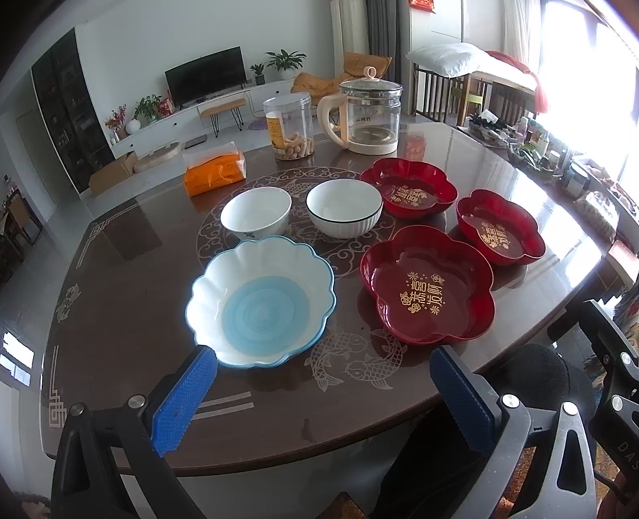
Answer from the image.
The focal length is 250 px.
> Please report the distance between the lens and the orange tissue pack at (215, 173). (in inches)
Roughly 20.2 in.
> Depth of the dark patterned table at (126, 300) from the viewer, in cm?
About 34.5 cm from the camera.
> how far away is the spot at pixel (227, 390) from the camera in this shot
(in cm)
It's 24.7 cm away.
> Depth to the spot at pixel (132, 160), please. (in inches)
81.3 in or so.
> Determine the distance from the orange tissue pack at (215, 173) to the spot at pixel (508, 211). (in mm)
~619 mm
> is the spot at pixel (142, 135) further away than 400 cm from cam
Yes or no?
No.
